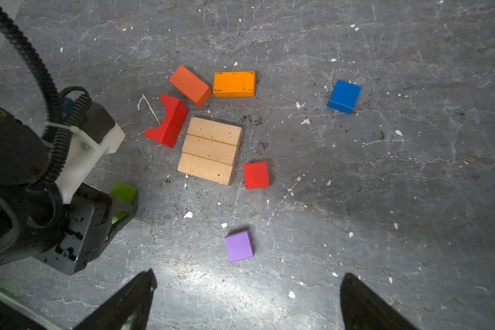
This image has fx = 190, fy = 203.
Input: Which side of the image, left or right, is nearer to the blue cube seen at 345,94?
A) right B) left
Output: A
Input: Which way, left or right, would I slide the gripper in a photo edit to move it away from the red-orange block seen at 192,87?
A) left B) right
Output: B
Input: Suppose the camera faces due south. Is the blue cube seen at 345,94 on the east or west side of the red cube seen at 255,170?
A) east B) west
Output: B
